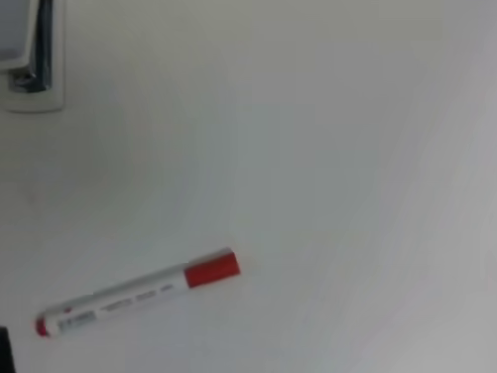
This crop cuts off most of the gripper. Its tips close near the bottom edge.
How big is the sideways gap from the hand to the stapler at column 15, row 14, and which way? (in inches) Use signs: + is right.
-5.6
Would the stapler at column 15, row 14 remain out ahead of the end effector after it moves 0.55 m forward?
No
